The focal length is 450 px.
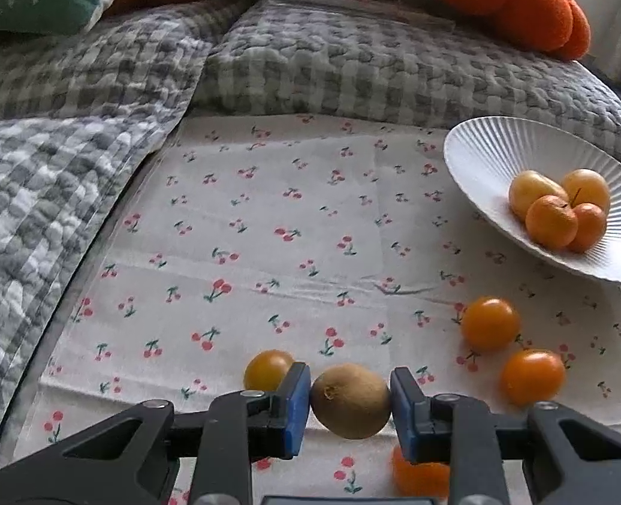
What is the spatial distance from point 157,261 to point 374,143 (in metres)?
0.215

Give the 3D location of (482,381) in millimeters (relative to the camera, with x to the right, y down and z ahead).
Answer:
(97, 73, 235)

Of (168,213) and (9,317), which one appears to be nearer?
(9,317)

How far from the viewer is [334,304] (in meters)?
0.269

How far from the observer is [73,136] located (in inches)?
11.49

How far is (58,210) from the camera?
0.832 ft

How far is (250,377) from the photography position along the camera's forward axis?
0.207 metres

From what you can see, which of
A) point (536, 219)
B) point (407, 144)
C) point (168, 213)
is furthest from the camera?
point (407, 144)

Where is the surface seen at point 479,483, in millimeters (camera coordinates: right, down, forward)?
(27, 38, 62)

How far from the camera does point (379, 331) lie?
0.842ft

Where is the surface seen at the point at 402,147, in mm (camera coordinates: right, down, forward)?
(82, -95, 389)

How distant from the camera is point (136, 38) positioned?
0.381m

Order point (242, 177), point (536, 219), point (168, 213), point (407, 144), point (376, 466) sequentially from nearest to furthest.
point (376, 466) < point (536, 219) < point (168, 213) < point (242, 177) < point (407, 144)

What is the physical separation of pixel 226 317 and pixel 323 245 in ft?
0.282

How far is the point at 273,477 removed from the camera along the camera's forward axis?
7.53 inches

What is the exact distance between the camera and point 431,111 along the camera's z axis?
0.417 meters

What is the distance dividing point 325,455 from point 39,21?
1.561 ft

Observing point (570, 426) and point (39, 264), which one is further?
point (39, 264)

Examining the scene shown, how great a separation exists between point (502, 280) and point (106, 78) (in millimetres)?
377

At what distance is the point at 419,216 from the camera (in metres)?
0.334

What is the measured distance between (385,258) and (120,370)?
18.2 cm

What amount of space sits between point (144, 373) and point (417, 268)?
185 mm
